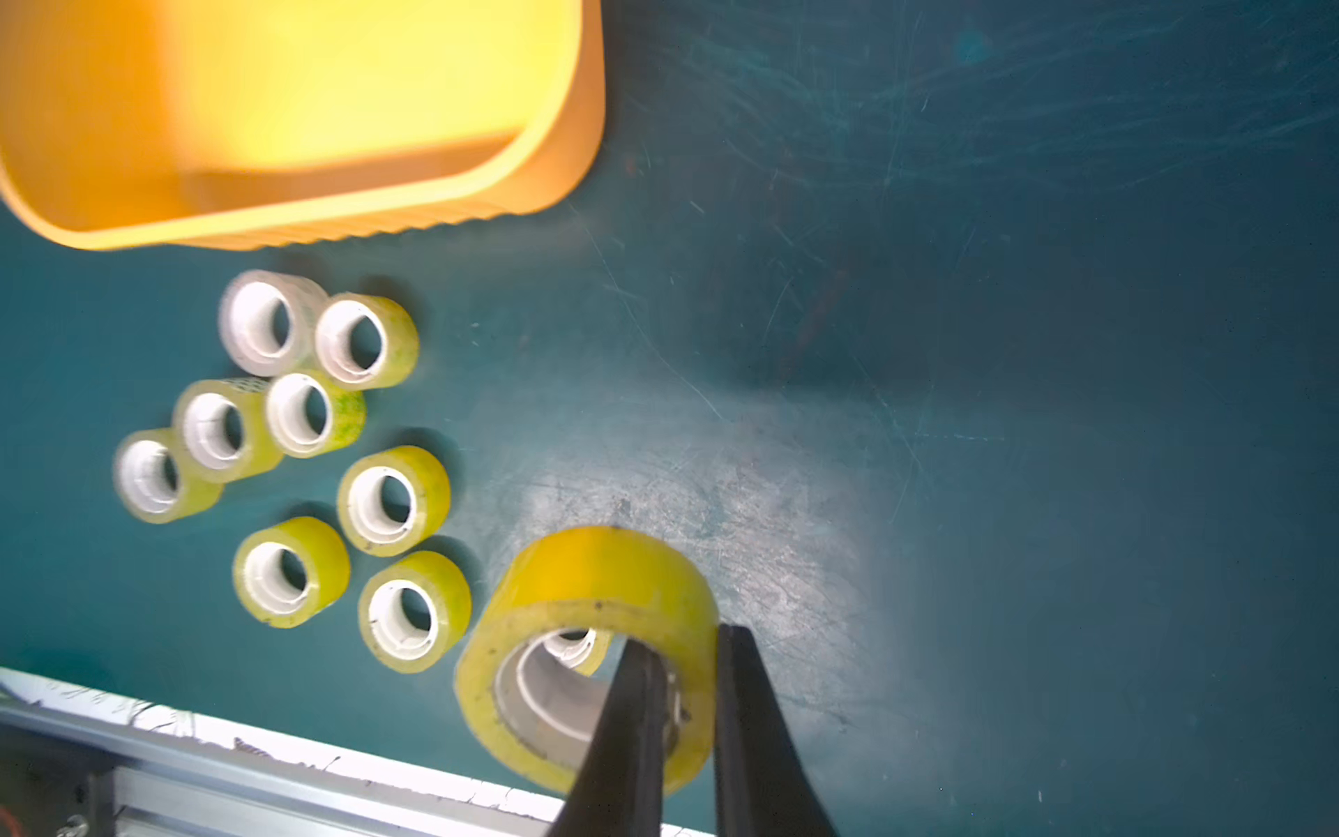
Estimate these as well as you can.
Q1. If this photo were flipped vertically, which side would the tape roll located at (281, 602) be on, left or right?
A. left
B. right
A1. A

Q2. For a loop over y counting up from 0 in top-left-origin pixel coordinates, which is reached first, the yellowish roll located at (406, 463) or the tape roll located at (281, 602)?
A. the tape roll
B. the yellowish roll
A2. B

